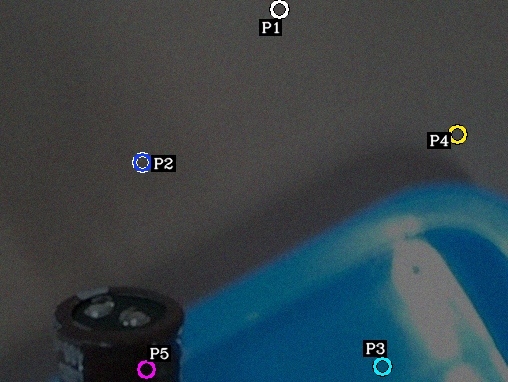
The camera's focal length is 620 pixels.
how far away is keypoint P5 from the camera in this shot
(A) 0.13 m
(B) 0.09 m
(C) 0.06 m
(A)
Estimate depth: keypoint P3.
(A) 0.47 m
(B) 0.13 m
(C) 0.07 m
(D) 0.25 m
(D)
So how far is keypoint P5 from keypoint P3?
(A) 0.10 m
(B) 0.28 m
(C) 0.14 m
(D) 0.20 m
(C)
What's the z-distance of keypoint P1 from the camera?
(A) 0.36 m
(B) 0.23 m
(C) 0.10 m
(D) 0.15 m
(B)
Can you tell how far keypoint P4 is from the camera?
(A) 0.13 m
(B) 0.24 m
(B)
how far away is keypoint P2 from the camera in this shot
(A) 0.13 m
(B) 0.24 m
(B)
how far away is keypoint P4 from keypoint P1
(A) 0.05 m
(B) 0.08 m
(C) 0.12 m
(B)
